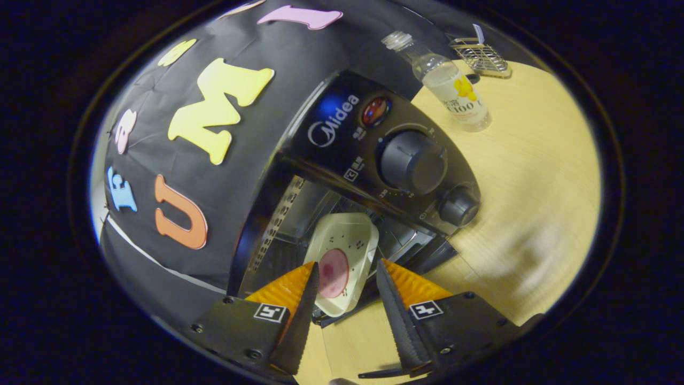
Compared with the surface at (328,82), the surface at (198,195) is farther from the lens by 38.5 cm.
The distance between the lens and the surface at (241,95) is 35.5 cm.
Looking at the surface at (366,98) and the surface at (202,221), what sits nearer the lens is the surface at (366,98).
